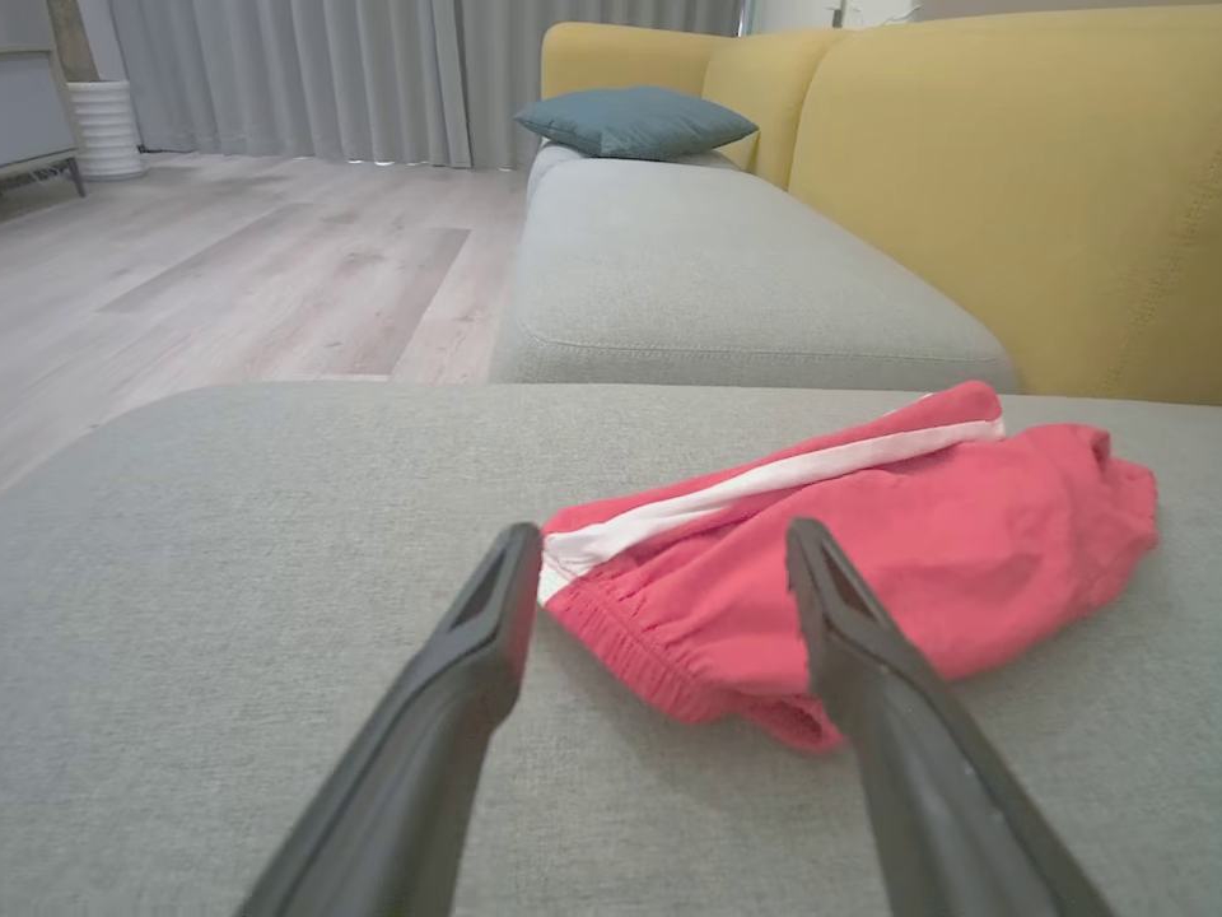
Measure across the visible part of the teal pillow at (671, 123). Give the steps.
Actual size ≈ 64.8 cm
Opposite edges: (518, 123), (754, 123)
Size in the image = 754 - 518 = 236 px
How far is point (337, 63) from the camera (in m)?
2.976
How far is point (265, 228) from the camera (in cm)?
201.8
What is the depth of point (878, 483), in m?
0.267
